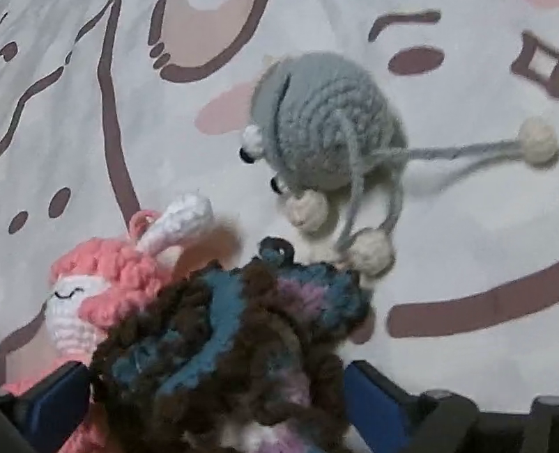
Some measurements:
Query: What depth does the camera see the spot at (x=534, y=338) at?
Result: roughly 5.6in
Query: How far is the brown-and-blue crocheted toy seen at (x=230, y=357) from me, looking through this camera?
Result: roughly 5.2in
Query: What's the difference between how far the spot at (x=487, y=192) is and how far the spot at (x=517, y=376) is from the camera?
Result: roughly 1.2in
